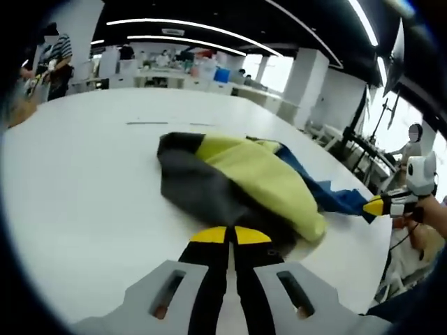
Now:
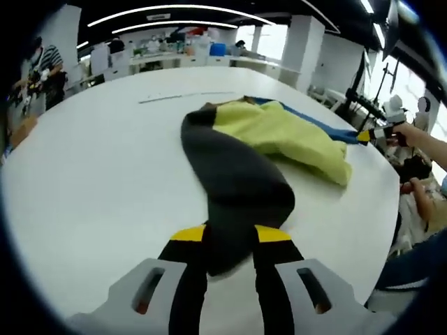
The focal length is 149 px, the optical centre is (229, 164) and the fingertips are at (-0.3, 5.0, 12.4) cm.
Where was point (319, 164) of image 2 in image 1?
[290, 216]
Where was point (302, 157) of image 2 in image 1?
[274, 206]
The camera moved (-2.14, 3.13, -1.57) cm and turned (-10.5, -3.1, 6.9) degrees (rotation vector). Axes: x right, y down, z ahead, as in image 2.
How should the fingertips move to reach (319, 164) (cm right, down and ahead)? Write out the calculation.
In image 1: (290, 216)
Lens distortion: too large to triangulate
Depth by eye ≈ 17.9 cm
Right of the camera ≈ 12.4 cm
Down from the camera ≈ 0.0 cm
From the fingertips = (right, down, depth) − fingertips = (12.4, 0.0, 17.9) − (-0.3, 5.0, 12.4) = (12.7, -5.0, 5.5) cm
Between the fingers? no
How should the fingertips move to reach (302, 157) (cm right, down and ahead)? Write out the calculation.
In image 1: (274, 206)
Lens distortion: too large to triangulate
Depth by eye ≈ 18.8 cm
Right of the camera ≈ 10.0 cm
Down from the camera ≈ -1.0 cm
From the fingertips = (right, down, depth) − fingertips = (10.0, -1.0, 18.8) − (-0.3, 5.0, 12.4) = (10.3, -6.0, 6.4) cm
Between the fingers? no
